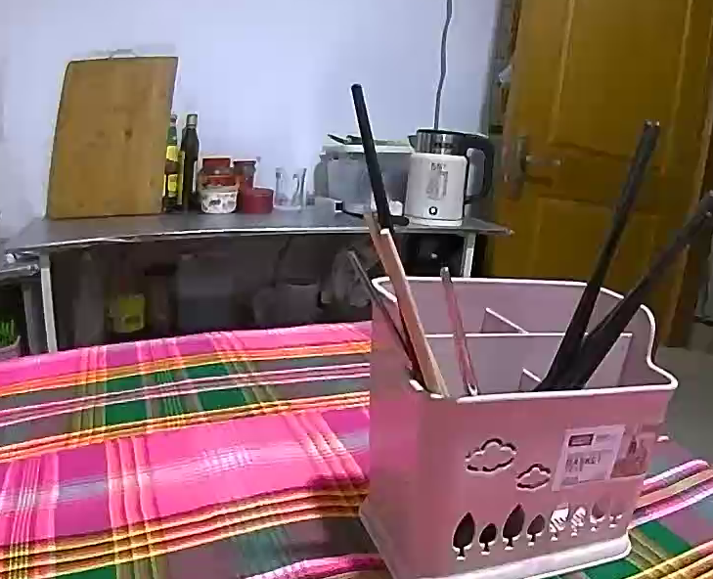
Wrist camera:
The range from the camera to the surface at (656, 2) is 1.6 metres.
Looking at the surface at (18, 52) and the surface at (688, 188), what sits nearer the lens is the surface at (18, 52).
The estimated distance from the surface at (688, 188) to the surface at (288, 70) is 1.4 metres.
